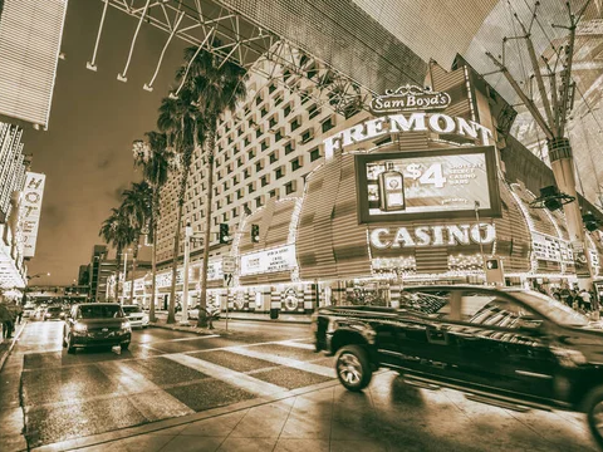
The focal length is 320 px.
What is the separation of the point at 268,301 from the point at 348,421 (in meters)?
34.0

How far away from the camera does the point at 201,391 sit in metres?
6.12

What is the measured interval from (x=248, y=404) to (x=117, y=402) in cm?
238

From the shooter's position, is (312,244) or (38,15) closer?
(38,15)

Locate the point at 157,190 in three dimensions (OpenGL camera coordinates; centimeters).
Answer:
(-1456, 363, -3303)

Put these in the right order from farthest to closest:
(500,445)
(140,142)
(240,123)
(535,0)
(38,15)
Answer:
(240,123) > (140,142) > (535,0) > (38,15) > (500,445)

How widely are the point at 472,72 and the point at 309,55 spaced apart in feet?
65.4

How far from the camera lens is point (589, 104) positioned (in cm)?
3685

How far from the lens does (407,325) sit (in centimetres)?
529

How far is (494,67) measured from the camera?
31.6 metres

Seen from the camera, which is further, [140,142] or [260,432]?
[140,142]

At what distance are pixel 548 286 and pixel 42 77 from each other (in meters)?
34.4

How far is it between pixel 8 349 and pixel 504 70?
3147 centimetres

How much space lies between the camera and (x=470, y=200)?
63.1 ft

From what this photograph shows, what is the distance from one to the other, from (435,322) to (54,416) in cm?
602

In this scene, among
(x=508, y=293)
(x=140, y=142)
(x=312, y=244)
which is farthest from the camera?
(x=140, y=142)

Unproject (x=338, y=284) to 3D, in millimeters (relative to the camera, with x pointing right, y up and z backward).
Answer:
(3024, -4746, -26351)

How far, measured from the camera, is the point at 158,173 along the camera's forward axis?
104 feet

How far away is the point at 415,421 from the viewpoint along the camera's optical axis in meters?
4.34

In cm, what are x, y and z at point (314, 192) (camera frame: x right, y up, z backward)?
(95, 237, -2312)

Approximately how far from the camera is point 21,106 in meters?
5.59

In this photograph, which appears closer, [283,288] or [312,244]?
[312,244]

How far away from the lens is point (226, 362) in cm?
899
